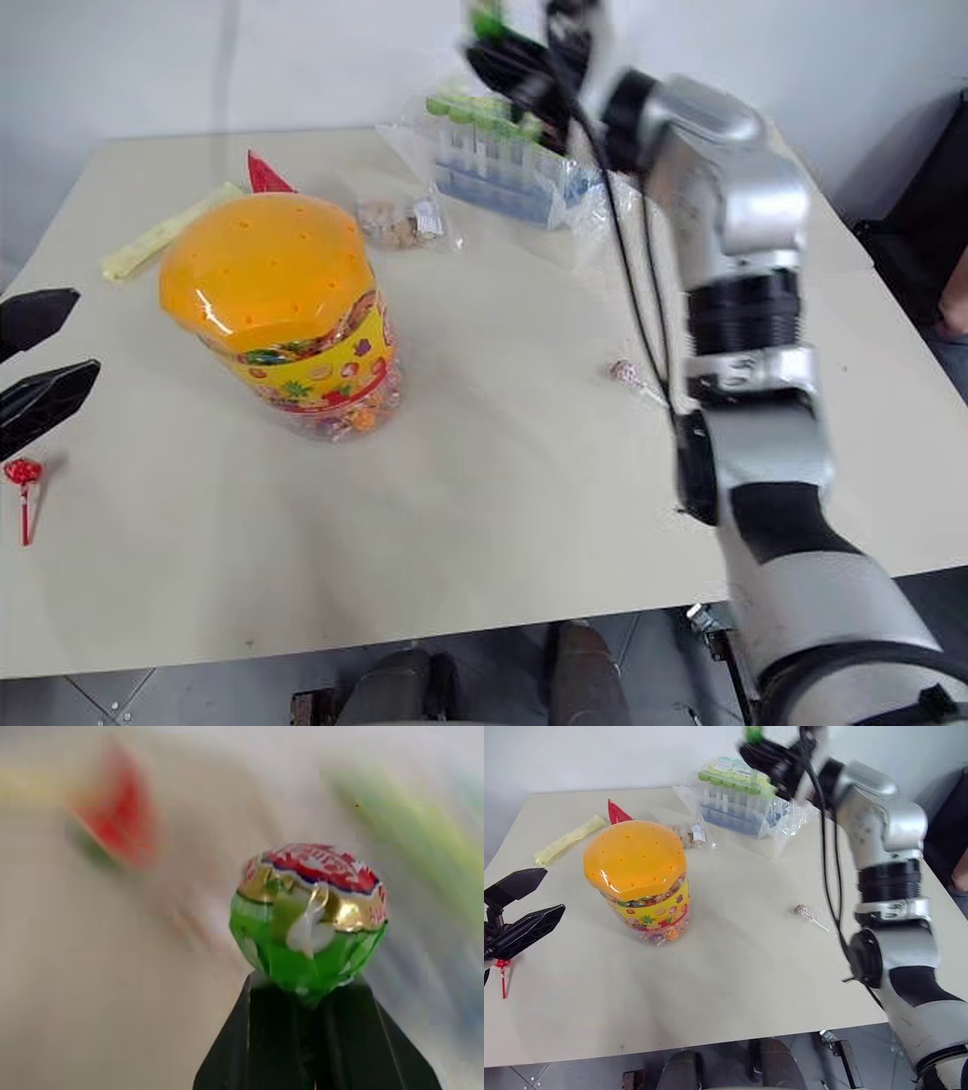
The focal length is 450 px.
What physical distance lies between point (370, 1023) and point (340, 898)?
0.065ft

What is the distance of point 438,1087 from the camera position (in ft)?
0.197

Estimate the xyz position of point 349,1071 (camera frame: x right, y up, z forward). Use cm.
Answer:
(1.5, -2.3, 6.1)

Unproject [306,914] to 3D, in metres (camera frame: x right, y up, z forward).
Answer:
(0.010, -0.001, 0.068)

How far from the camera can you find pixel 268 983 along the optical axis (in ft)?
0.248

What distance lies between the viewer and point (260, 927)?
0.072m

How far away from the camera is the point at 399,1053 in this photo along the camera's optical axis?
0.063 metres

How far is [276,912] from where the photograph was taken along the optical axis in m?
0.070

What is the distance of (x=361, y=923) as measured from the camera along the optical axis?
0.069 metres

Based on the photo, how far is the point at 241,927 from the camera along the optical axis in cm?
7.6

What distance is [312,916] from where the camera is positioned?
6.7cm

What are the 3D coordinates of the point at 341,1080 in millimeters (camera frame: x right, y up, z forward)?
(14, -24, 61)

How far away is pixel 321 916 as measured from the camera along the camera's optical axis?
6.7 centimetres
